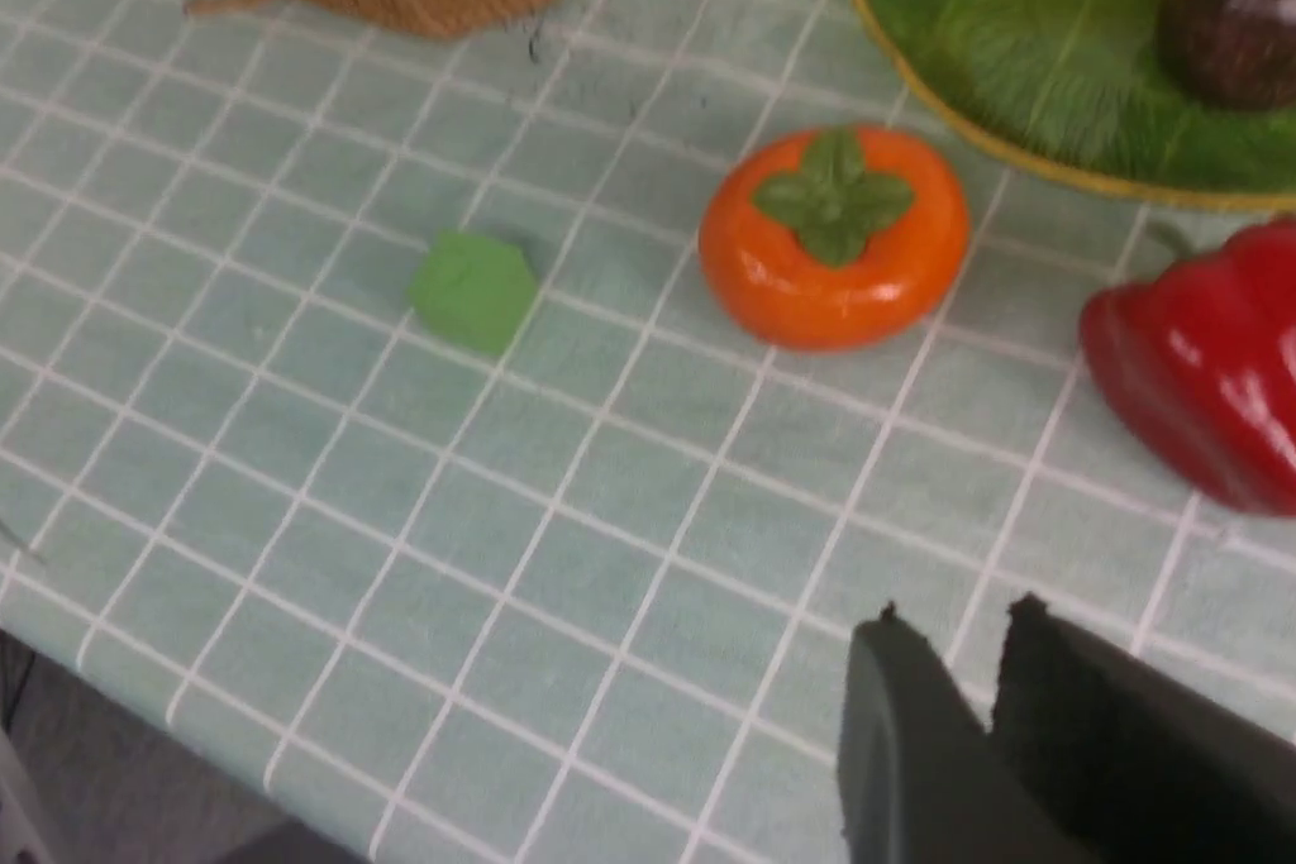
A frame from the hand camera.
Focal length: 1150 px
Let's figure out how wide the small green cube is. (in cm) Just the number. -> 4.5
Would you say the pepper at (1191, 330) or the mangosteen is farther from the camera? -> mangosteen
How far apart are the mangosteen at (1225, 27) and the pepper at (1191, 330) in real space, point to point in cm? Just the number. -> 12.6
